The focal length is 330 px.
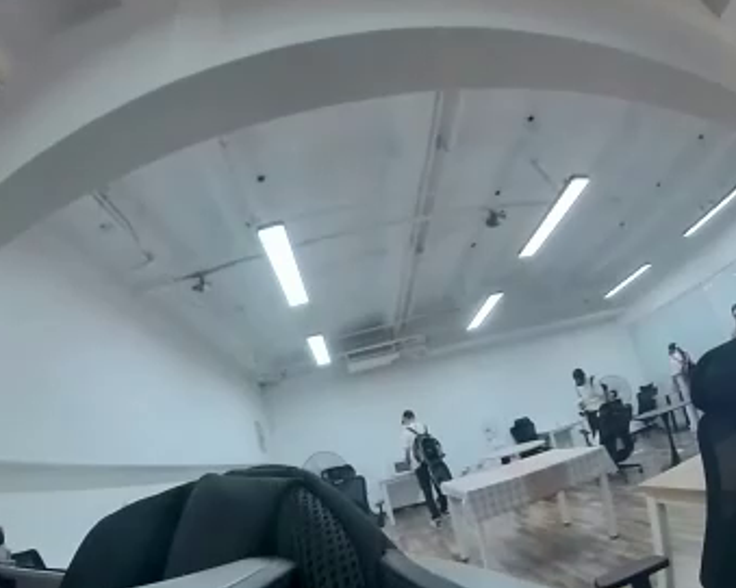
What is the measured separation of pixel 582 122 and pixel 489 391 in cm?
457.7

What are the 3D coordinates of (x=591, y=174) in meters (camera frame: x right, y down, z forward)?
(2.914, -1.715, 4.082)

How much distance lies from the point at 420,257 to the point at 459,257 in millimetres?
1029

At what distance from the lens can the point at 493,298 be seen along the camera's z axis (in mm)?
4914

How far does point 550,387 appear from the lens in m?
6.00

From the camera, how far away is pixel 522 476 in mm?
2039

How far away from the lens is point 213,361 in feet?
13.90

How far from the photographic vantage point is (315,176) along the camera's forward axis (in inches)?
114.66

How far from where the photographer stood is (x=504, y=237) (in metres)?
4.99

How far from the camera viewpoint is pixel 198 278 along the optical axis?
10.338ft

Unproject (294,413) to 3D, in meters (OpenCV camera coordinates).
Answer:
(-1.360, 2.153, 5.663)

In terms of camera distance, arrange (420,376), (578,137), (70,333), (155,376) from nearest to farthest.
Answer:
(70,333) < (155,376) < (578,137) < (420,376)

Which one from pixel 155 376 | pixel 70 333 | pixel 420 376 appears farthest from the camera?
pixel 420 376

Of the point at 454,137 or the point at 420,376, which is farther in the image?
the point at 420,376

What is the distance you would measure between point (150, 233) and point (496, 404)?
599.2 cm

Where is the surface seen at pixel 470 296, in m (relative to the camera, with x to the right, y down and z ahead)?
(1.980, -0.004, 6.456)

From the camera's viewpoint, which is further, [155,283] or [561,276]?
[561,276]

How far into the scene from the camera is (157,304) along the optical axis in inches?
124.00

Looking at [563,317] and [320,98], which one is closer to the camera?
[320,98]

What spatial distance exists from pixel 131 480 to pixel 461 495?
8.330ft

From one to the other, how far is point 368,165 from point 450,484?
290.5 centimetres

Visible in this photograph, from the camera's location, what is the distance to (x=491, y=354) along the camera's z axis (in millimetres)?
6235

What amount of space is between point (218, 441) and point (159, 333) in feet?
5.07
